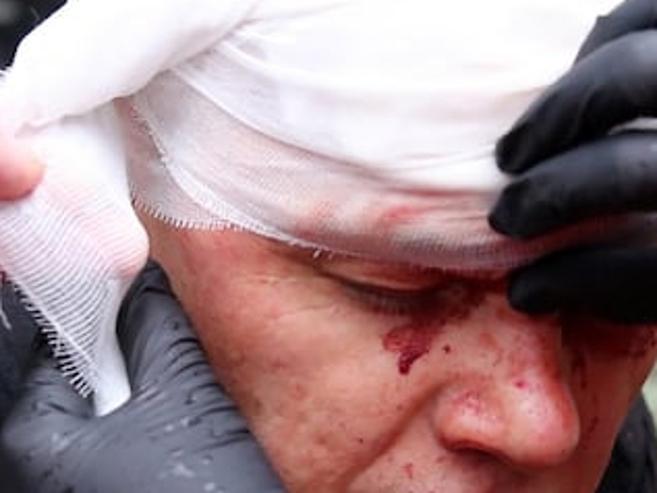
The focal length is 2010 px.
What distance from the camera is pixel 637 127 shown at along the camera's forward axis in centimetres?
172

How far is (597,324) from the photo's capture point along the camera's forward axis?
6.25 ft

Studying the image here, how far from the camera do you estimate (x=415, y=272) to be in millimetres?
1824

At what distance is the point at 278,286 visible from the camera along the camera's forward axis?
6.04 feet

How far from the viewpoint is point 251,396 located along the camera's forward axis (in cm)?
187

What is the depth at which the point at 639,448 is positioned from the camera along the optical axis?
221 cm

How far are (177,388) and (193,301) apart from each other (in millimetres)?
156

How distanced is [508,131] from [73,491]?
48 cm

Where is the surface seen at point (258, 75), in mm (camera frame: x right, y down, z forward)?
(-62, -151, 1781)

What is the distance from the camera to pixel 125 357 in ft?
6.01

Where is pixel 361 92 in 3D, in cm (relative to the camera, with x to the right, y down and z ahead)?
(3, -13, 174)

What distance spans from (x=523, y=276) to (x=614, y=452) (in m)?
0.49

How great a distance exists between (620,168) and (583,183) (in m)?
0.03

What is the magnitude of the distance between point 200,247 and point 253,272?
2.4 inches

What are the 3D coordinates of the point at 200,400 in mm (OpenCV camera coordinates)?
(-111, 133, 1749)

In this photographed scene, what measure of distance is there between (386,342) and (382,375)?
0.10 feet

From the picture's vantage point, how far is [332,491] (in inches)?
73.4

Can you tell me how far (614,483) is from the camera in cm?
216
